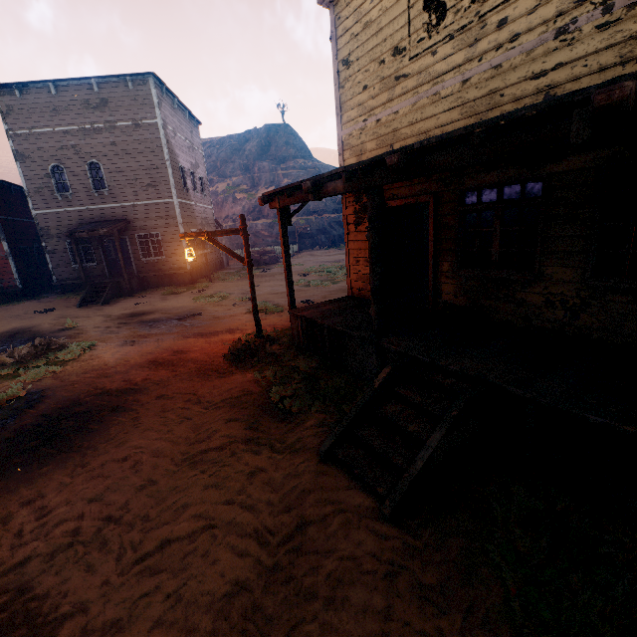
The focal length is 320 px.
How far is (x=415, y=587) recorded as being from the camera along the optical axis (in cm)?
266

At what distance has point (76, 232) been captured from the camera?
16797 millimetres

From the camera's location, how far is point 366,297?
835 cm

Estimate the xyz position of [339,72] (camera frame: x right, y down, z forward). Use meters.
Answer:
(0.49, -5.69, 7.36)

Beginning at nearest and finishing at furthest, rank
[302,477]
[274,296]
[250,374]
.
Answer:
[302,477]
[250,374]
[274,296]

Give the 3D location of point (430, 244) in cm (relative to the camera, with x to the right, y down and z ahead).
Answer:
(219, -145, 623)

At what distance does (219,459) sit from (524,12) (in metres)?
7.37

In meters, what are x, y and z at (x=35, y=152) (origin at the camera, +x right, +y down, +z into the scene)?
(-15.27, -8.93, 17.17)

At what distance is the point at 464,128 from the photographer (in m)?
3.08

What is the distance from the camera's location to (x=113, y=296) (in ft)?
55.9

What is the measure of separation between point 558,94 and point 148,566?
23.8 feet

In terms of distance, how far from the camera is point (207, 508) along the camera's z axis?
3617 mm

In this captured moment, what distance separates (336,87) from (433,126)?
123 inches

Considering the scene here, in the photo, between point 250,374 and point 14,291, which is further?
point 14,291

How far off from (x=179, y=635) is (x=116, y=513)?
1.72 metres

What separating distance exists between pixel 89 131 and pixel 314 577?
885 inches

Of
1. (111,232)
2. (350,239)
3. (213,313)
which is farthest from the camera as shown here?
(111,232)

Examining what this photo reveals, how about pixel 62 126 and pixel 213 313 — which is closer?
pixel 213 313

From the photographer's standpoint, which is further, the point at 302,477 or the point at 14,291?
the point at 14,291

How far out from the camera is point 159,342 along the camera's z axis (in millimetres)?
9633

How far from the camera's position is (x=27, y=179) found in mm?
17500

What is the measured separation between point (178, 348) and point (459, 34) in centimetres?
904

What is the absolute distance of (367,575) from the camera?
2.77 meters
